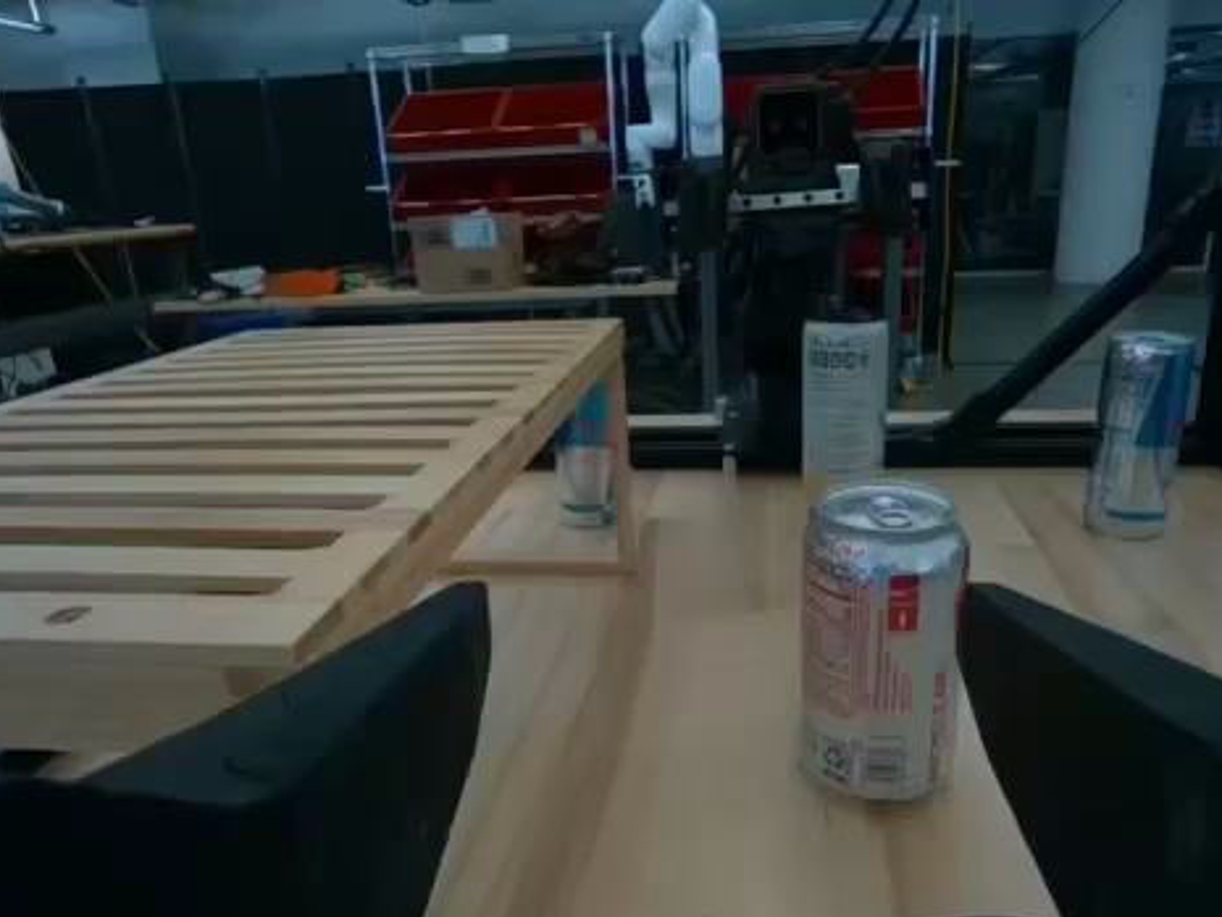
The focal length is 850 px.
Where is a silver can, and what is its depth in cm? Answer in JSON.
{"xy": [881, 642], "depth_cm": 32.3}
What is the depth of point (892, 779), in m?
0.34
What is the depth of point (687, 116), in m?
2.48
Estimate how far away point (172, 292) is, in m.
3.64
